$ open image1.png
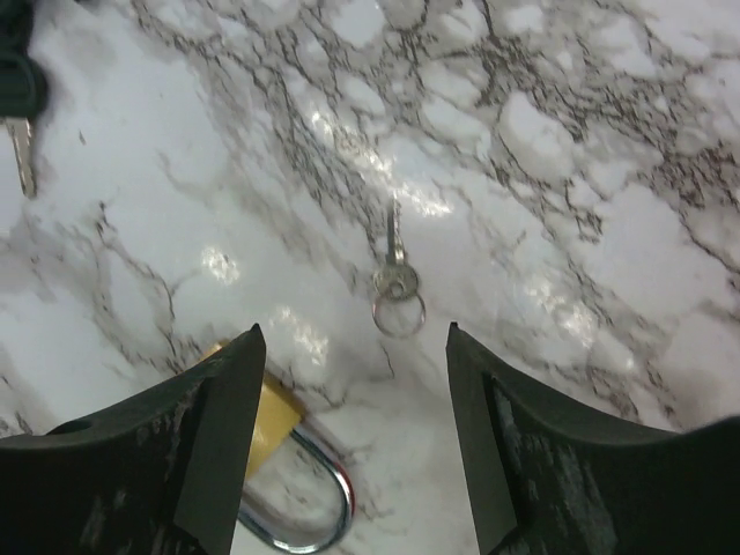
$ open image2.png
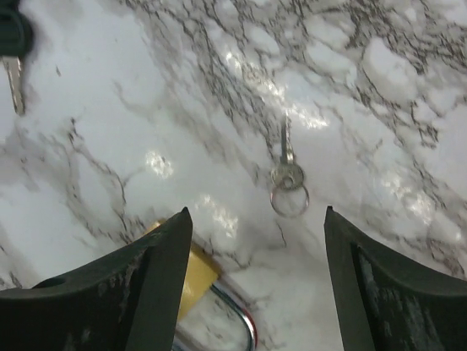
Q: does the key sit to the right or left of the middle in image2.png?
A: left
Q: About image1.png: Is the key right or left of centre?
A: left
